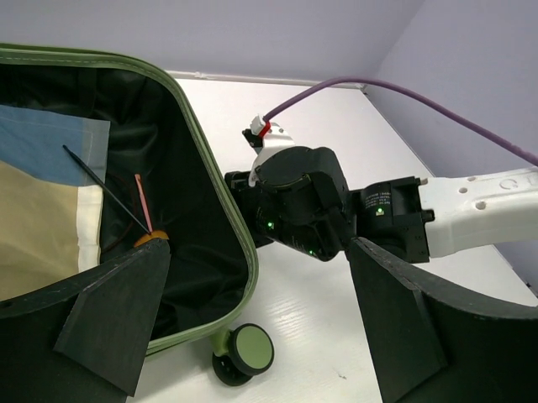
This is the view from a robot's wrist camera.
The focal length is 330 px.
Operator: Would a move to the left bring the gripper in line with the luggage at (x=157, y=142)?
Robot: Yes.
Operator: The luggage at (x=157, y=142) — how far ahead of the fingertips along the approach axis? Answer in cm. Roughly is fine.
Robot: Around 32 cm.
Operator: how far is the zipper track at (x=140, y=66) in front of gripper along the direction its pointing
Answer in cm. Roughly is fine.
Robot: Around 38 cm.
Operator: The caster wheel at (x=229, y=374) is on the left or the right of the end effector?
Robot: Left.
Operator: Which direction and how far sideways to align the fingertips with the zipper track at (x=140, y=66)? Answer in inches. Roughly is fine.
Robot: Left by 7 in.
